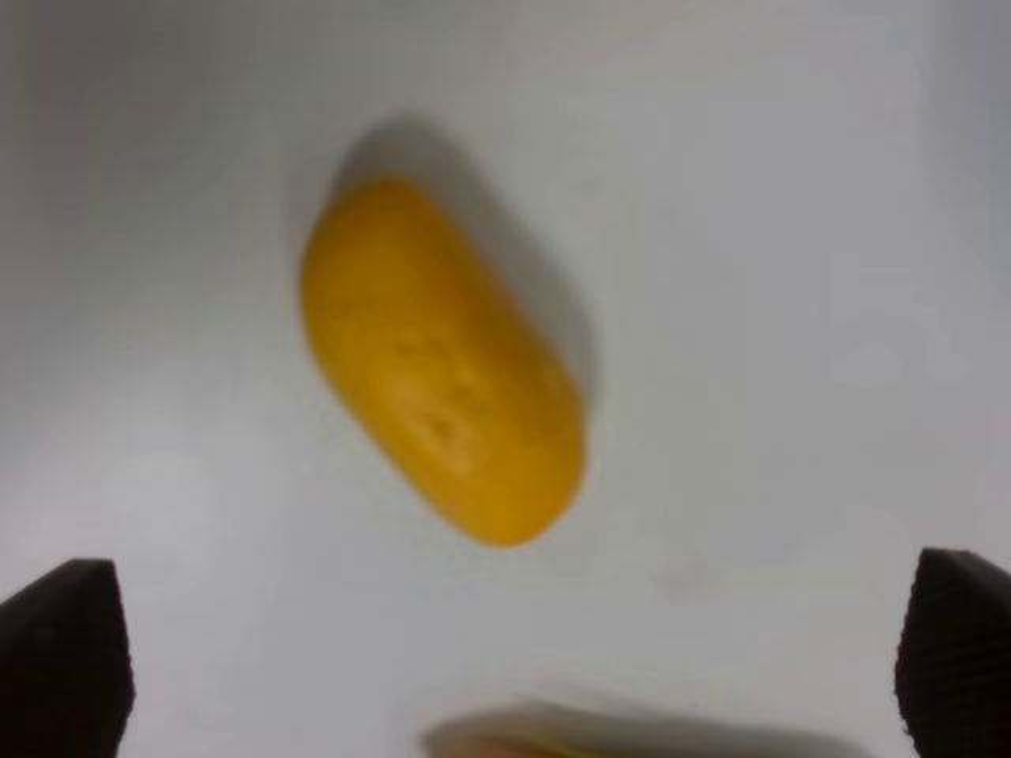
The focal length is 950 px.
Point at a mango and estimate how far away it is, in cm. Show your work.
Position in the image: (427, 348)
Edge pixels: (322, 215), (558, 517)
Span in pixels = √((558 - 322)² + (517 - 215)²) = 383 px
Real span ≈ 10.6 cm
Depth = focal length × real span / span in pixels = 950 × 10.6 / 383 = 26.3 cm
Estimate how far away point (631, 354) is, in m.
0.30
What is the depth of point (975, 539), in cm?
33.9
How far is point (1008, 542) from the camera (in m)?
0.34
